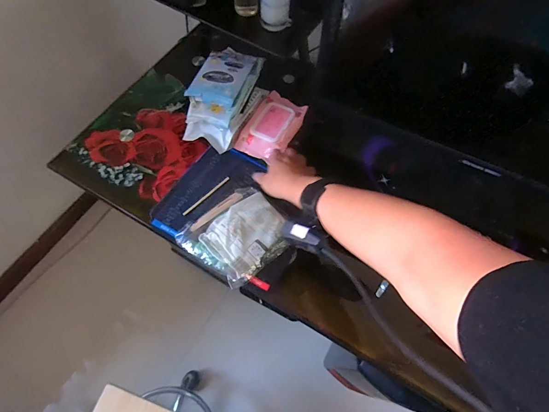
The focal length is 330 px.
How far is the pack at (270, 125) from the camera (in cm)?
66.7
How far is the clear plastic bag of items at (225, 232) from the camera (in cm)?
56.6
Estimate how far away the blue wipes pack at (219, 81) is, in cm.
63.6
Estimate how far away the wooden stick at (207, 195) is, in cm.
62.2
